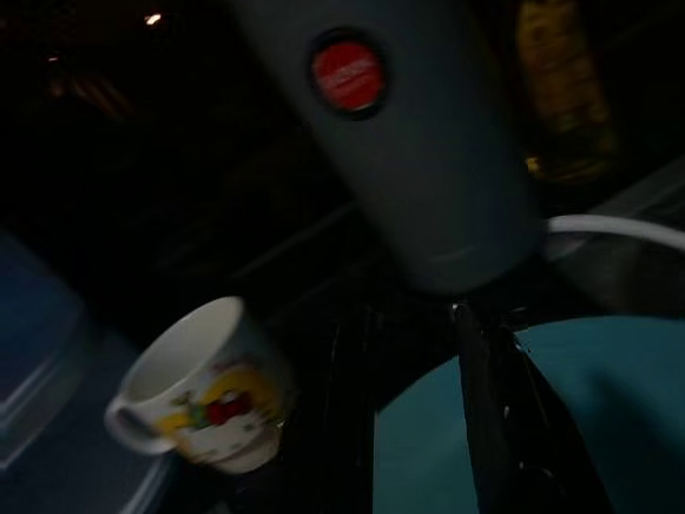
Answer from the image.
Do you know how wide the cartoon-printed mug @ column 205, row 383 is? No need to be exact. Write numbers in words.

eleven centimetres

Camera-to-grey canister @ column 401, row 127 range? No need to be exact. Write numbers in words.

twenty-six centimetres

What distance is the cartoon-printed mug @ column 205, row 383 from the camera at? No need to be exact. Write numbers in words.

twenty-six centimetres

